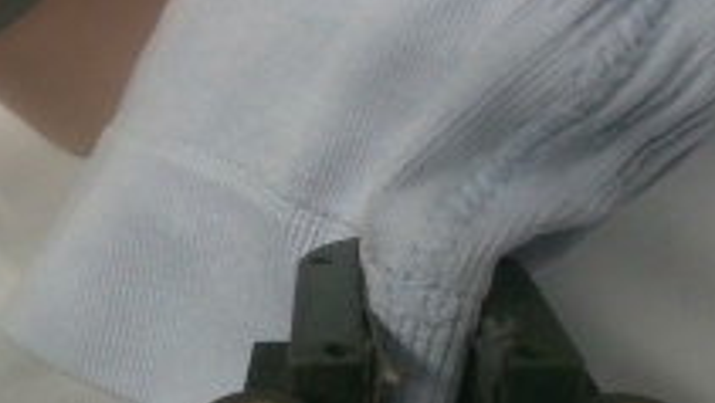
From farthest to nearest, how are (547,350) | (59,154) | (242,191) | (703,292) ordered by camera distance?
1. (59,154)
2. (703,292)
3. (242,191)
4. (547,350)

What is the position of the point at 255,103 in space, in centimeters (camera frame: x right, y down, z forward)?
(-1.9, -1.8, 13.7)

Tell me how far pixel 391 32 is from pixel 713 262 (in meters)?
0.136

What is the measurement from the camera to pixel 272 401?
7.2 cm

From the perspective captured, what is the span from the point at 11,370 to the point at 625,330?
8.48 inches

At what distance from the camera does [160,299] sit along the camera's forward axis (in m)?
0.131

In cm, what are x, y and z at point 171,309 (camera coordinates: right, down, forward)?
(-3.4, 2.0, 13.0)

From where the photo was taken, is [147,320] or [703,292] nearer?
[147,320]

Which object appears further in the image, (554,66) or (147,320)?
(147,320)

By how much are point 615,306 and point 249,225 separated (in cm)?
12.5

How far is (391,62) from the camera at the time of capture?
0.115m

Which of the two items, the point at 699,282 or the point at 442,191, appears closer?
the point at 442,191

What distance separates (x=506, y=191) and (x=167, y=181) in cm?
7.1

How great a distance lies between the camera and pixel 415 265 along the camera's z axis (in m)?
0.090

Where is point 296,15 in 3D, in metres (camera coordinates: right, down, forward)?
(-0.011, -0.034, 0.138)

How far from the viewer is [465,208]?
0.092m

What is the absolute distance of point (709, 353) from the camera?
193mm

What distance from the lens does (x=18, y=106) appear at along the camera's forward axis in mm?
287

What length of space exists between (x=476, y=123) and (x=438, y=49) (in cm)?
2.0

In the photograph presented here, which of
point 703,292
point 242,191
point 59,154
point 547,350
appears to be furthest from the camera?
point 59,154

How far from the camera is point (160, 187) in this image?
0.453ft

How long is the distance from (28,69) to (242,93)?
165 millimetres

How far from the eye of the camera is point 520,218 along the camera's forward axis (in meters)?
0.092
